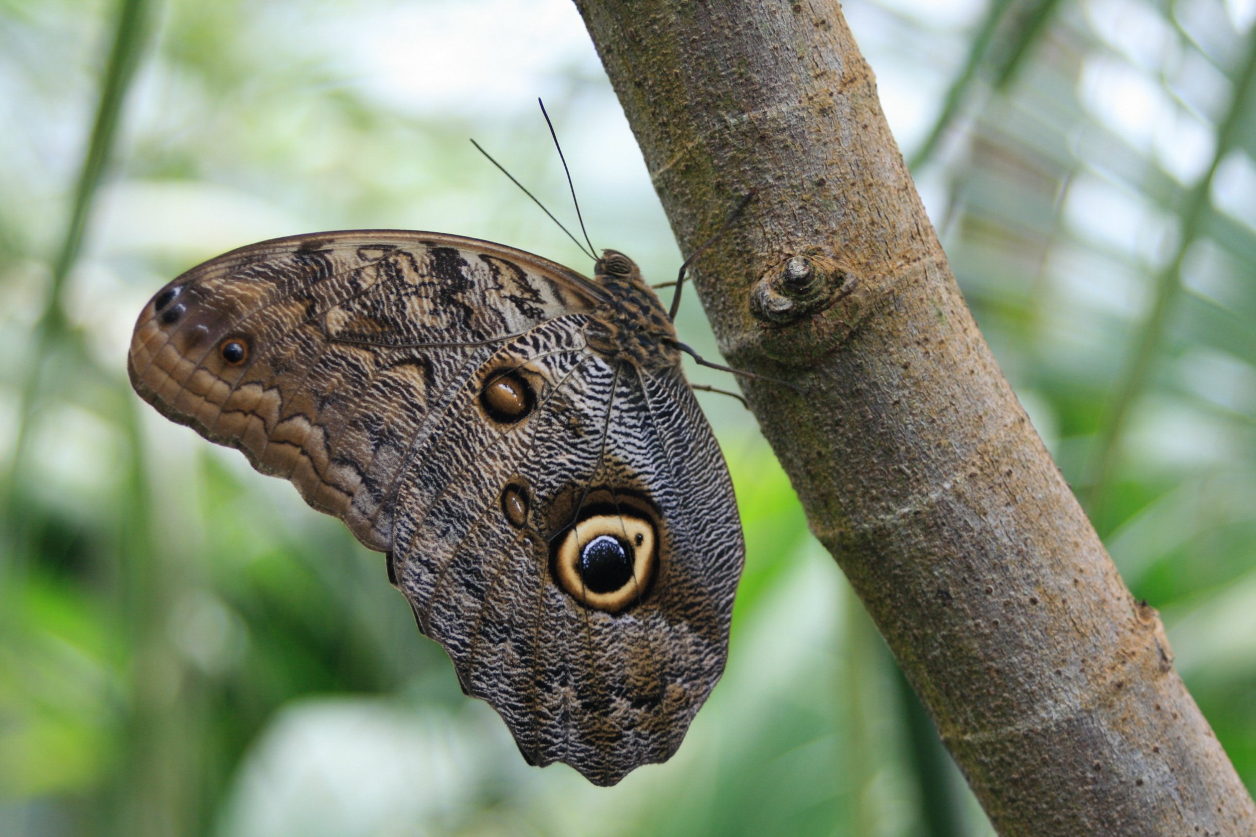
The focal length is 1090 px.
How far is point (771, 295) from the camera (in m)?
0.17
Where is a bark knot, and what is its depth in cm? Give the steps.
Location: (799, 288)
Opposite edges: (750, 306), (849, 271)
Size in the image = sqrt((849 - 750)^2 + (306 - 271)^2) = 105 px
Real size: about 1.6 cm
Depth = focal length * real size / size in the image = 1090 * 1.6 / 105 = 16.6 cm
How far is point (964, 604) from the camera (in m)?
0.17
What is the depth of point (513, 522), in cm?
23.2
